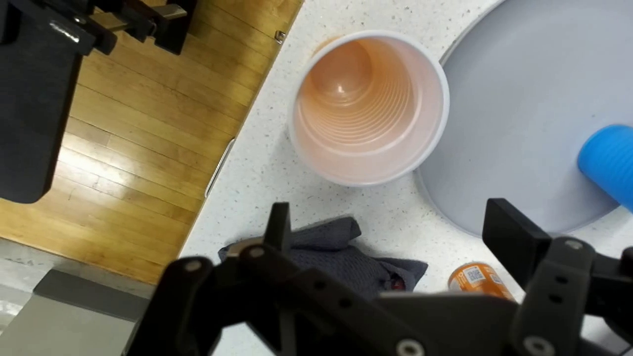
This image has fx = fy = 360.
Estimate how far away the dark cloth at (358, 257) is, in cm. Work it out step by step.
Physical size: about 13.4 cm
Edges: (299, 229), (416, 284)
Size in the image = sqrt((416 - 299)^2 + (284 - 229)^2) = 129 px
Distance from the camera = focal length * physical size / size in the image = 360 * 13.4 / 129 = 37.4 cm
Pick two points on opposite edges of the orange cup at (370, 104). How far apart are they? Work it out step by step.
Physical size: about 9.2 cm
Edges: (355, 186), (385, 30)
Size in the image = sqrt((385 - 355)^2 + (186 - 30)^2) = 159 px
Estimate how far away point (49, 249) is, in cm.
140.8
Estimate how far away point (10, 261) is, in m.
1.419
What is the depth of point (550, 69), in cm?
32.1
